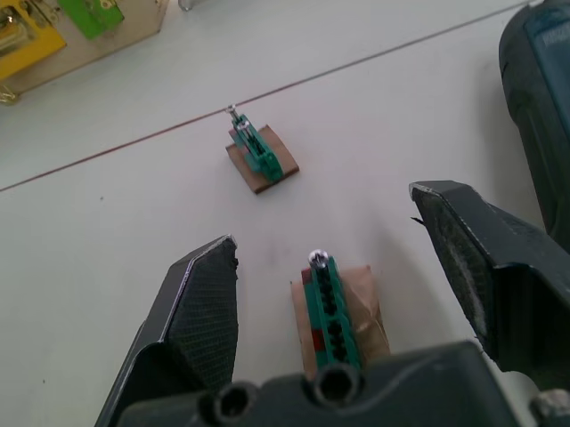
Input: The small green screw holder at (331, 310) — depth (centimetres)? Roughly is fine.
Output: 10
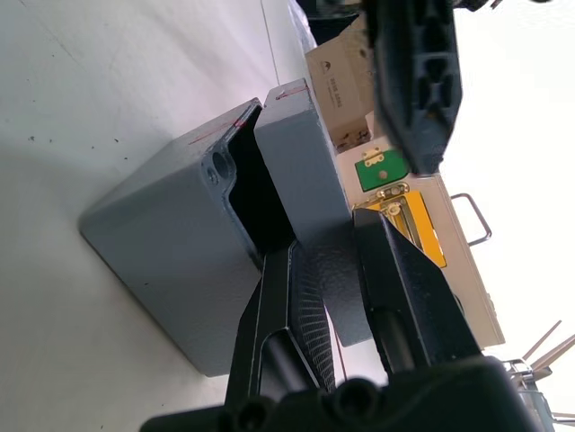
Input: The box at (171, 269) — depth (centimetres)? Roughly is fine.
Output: 9
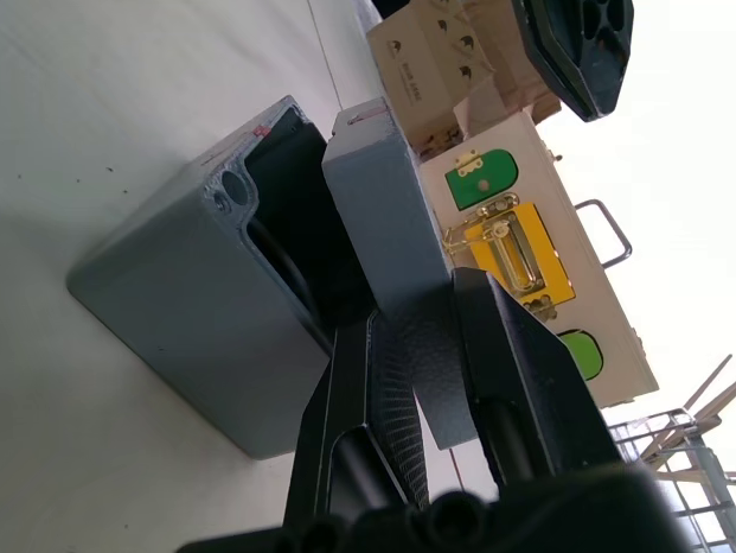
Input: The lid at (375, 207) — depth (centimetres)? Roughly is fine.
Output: 8
